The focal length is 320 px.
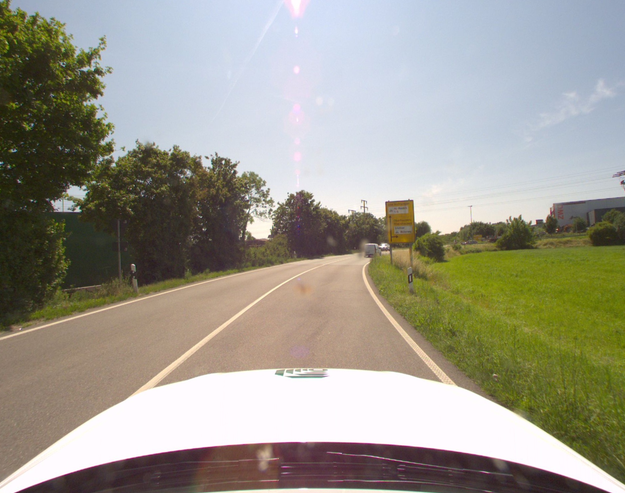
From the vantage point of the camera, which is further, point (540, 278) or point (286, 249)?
point (286, 249)

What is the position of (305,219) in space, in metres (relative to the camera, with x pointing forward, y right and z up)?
(40.70, -1.04, 3.38)

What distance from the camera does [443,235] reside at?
50.8m

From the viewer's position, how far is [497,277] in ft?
76.1

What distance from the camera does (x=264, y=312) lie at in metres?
7.67

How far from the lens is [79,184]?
407 inches

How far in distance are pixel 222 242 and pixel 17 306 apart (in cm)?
1531

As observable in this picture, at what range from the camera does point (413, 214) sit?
850 inches

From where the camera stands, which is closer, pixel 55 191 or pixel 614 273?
pixel 55 191

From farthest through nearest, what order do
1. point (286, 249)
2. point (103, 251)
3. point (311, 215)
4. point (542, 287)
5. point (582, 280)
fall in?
point (311, 215) → point (286, 249) → point (103, 251) → point (582, 280) → point (542, 287)

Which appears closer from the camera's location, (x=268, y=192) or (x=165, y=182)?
(x=165, y=182)

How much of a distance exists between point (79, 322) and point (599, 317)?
14.9m

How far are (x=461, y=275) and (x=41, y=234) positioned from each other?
25.9m

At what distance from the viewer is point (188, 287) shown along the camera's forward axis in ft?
39.7

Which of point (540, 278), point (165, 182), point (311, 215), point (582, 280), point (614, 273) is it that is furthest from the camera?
point (311, 215)

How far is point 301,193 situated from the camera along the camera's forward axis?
42.5 m

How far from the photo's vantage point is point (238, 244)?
88.5 ft

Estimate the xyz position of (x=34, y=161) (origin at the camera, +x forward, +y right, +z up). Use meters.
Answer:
(8.08, -7.28, 2.18)

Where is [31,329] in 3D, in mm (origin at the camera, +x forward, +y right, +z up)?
(5777, -5263, -1534)

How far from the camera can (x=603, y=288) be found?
16012 mm

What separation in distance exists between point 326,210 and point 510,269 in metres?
28.9

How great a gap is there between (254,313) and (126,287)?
509 cm

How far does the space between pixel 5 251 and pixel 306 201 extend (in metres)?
35.0
